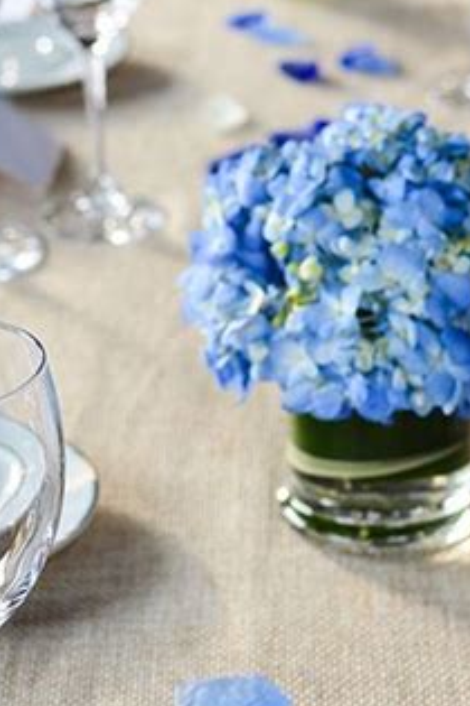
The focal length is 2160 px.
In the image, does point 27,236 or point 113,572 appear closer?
point 113,572

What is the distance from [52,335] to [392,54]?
57 cm

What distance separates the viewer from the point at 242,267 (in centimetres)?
104

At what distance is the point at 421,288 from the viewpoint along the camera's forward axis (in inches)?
39.0

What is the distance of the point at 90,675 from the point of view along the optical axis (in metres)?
0.98

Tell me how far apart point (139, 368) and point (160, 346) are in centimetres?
3

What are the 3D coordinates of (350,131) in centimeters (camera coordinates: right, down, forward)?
(6, -11, 105)

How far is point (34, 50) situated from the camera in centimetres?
175

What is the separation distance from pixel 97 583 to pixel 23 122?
581 millimetres

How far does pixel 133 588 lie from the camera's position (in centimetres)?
105

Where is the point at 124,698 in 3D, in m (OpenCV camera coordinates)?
(-0.05, 0.15, 0.97)

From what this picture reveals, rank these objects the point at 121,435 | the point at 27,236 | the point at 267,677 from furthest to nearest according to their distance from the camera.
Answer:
the point at 27,236 > the point at 121,435 > the point at 267,677

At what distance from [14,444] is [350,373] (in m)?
0.27

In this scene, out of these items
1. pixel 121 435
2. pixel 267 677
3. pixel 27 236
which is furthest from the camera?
pixel 27 236

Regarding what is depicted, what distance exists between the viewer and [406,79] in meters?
1.73

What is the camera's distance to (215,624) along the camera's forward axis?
1.03m

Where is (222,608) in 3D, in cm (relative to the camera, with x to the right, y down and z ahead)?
(-1, 12, 104)

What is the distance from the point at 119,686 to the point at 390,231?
24 cm

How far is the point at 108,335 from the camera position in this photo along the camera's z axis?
1318 mm

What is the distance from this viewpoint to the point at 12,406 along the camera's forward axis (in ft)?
2.49

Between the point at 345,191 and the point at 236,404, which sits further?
the point at 236,404

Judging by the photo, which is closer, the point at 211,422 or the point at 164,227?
the point at 211,422

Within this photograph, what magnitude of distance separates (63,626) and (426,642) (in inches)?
6.7
